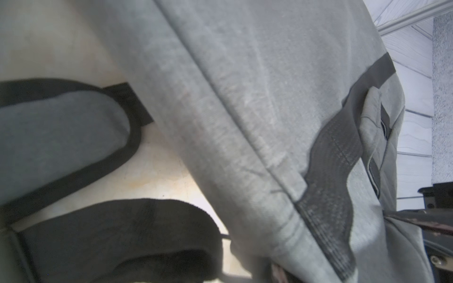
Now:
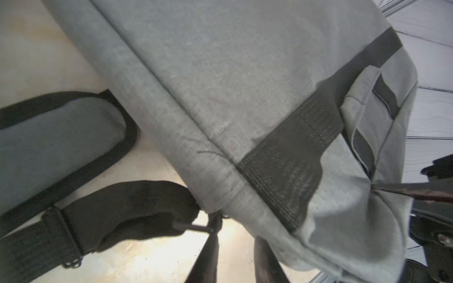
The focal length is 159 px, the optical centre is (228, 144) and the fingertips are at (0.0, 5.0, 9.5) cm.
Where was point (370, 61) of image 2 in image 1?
[372, 83]
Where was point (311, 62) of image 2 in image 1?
[335, 79]
